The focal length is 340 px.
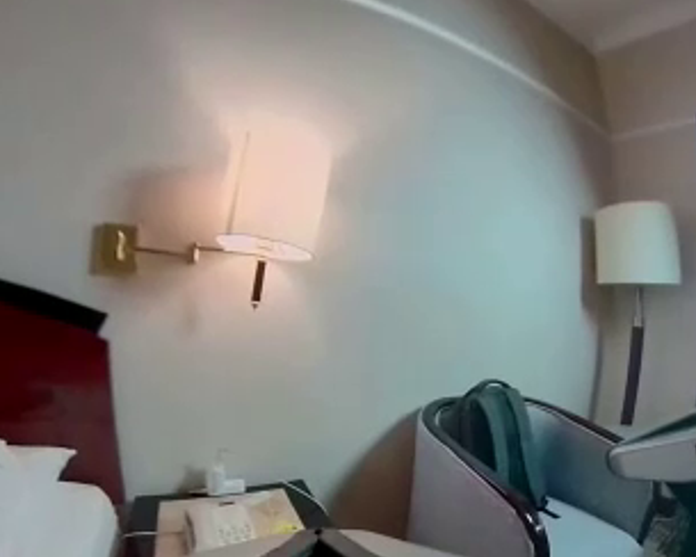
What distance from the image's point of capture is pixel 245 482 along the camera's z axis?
879mm

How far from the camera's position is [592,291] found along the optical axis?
176.7 cm

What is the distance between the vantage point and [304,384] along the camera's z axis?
99.3cm

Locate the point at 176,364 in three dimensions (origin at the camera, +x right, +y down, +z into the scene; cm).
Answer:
(-45.8, 21.8, 83.5)

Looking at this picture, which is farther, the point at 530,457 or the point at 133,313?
the point at 530,457

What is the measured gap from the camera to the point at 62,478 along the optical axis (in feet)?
2.07

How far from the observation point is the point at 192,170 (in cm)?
89.4

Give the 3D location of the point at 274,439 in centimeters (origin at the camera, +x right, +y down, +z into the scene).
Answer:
(-21.6, 47.7, 93.6)

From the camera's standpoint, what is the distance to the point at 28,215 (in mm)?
690

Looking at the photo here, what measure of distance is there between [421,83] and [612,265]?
3.956ft

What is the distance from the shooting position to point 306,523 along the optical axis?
712 mm

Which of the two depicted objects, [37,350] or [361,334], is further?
[361,334]

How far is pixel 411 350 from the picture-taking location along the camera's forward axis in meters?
1.18

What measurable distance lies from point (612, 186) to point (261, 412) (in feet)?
7.85

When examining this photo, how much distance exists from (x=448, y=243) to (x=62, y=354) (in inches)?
49.88

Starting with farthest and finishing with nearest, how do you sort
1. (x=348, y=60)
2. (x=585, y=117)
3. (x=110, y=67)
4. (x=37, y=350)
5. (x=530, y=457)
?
(x=585, y=117) → (x=348, y=60) → (x=530, y=457) → (x=110, y=67) → (x=37, y=350)

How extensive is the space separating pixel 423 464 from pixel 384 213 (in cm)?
81.7

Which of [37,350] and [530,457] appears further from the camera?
[530,457]

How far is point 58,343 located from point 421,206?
118.5cm

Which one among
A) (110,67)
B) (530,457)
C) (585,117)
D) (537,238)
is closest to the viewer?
(110,67)

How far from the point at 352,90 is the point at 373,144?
20.1 centimetres

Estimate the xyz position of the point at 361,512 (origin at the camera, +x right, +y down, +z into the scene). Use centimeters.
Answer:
(6.5, 83.0, 105.4)

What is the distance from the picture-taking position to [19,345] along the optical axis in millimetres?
638
